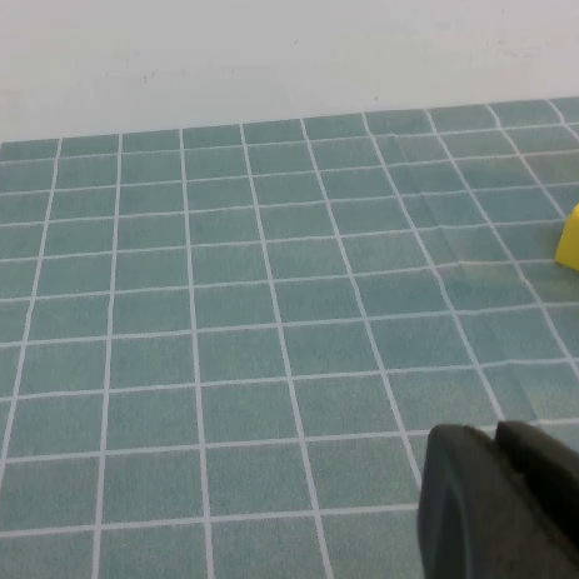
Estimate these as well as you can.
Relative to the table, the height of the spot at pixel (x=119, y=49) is 2.7 inches.
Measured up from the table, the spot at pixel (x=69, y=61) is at 2.4 inches.
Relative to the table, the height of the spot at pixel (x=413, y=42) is 2.1 inches.
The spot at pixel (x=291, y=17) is 3.2 inches above the table.
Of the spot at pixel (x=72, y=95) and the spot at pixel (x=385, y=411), the spot at pixel (x=385, y=411) is lower.
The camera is 11.6 inches above the table.
